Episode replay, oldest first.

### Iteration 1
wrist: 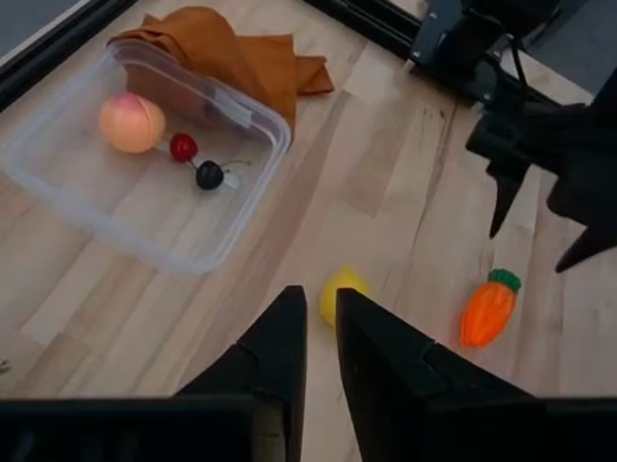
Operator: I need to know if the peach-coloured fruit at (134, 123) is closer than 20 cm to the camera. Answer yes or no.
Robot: No
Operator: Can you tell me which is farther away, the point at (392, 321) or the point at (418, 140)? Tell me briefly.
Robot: I'd go with the point at (418, 140).

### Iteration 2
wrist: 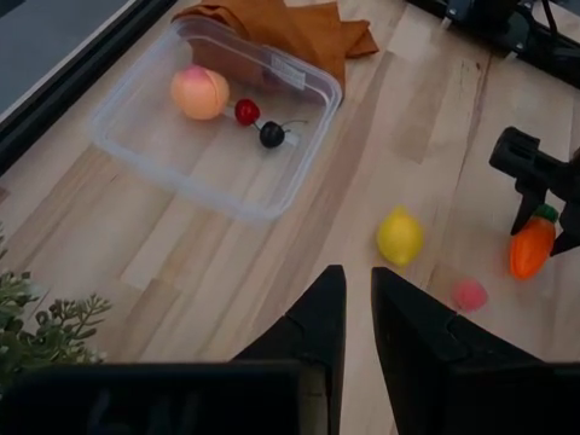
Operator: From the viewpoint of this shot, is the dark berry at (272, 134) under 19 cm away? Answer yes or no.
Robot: No
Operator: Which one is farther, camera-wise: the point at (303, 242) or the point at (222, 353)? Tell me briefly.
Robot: The point at (303, 242) sits farther back.
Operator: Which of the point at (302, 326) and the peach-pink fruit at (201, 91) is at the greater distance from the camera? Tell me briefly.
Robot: It would be the peach-pink fruit at (201, 91).

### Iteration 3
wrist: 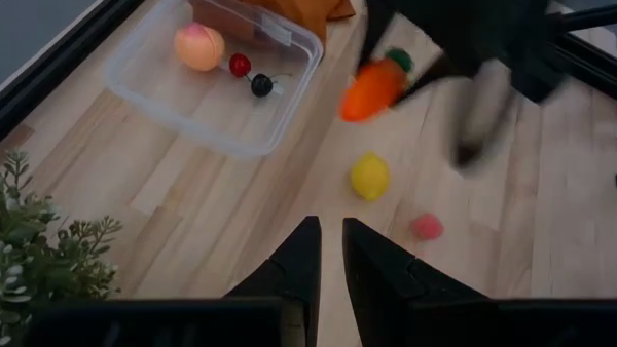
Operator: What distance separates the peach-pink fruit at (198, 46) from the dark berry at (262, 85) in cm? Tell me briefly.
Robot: About 7.8 cm apart.
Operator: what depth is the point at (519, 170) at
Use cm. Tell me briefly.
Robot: Roughly 45.8 cm.
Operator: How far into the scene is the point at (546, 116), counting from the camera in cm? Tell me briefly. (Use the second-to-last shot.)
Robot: That's 50.3 cm.

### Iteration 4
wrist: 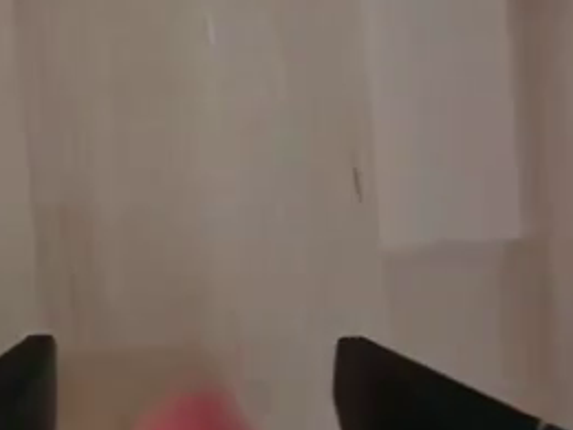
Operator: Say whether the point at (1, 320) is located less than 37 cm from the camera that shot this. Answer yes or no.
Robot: Yes

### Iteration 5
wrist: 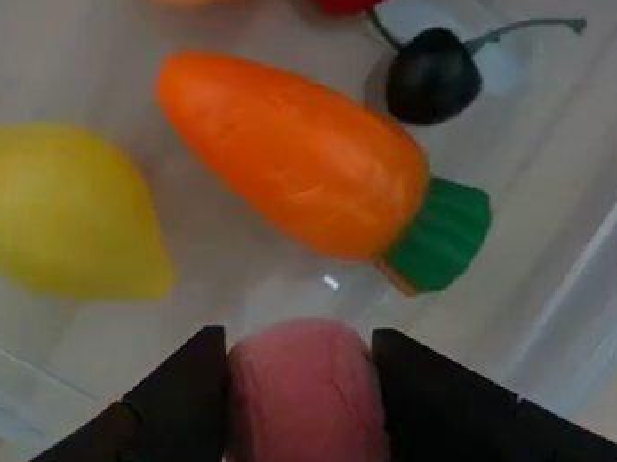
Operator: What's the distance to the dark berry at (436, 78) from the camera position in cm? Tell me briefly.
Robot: Close to 14.7 cm.
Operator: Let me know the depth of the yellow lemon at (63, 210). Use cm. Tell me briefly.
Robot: 12.4 cm from the camera.
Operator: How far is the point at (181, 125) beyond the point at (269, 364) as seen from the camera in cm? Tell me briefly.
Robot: About 3.8 cm further away.
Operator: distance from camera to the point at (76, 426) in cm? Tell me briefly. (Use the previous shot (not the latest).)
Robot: 17.2 cm.
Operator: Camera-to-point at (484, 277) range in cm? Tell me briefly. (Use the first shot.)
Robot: Its depth is about 47.7 cm.
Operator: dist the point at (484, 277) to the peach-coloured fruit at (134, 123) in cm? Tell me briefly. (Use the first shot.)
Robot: Best guess: 36.9 cm.
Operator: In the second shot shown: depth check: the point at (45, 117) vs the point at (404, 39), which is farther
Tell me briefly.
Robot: My answer is the point at (404, 39).
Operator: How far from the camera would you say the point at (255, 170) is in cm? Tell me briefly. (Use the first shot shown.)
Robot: 43.2 cm from the camera.
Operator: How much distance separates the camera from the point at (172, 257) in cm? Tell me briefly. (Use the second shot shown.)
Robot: Its depth is about 34.1 cm.
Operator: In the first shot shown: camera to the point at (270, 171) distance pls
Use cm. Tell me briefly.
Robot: Approximately 35.5 cm.
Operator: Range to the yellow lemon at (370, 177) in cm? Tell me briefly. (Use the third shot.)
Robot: The yellow lemon at (370, 177) sits about 35.2 cm away.
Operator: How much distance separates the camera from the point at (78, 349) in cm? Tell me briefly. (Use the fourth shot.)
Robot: Looks like 17.4 cm.
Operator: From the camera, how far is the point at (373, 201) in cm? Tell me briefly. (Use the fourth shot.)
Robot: The camera is 19.6 cm from the point at (373, 201).
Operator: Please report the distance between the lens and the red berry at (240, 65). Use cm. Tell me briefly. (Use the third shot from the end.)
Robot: The depth is 38.4 cm.
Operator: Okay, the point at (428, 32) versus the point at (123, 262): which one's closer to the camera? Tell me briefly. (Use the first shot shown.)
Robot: The point at (123, 262), by the look of it.
